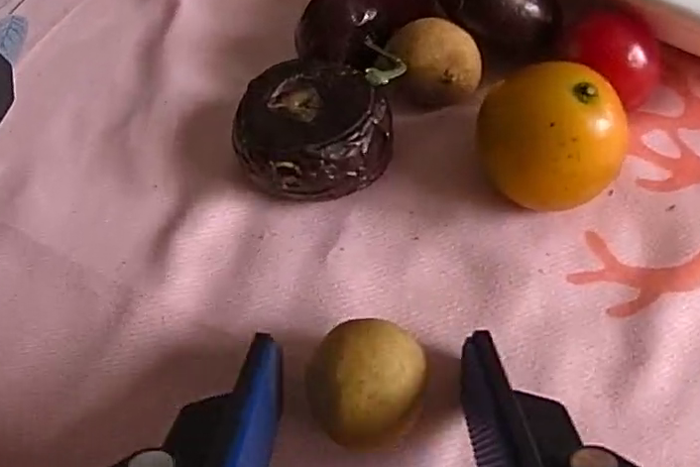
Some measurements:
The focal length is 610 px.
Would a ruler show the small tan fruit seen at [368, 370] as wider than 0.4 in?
yes

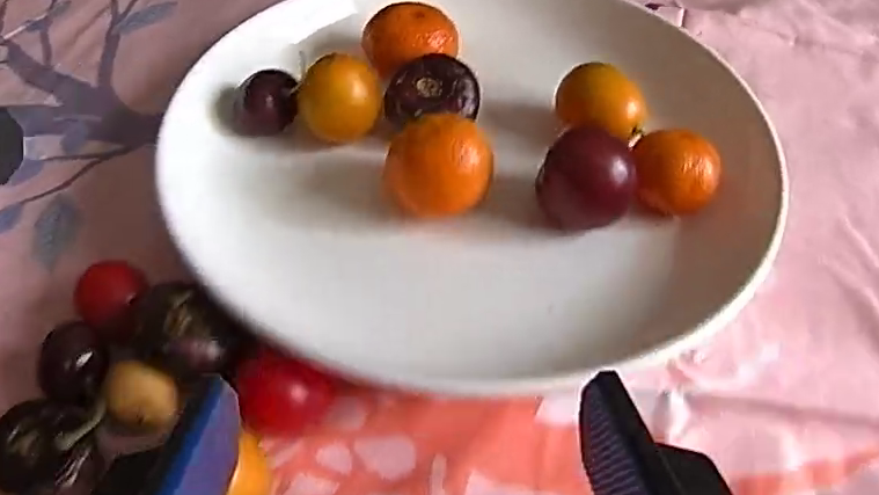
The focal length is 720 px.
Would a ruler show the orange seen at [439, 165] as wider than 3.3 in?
no

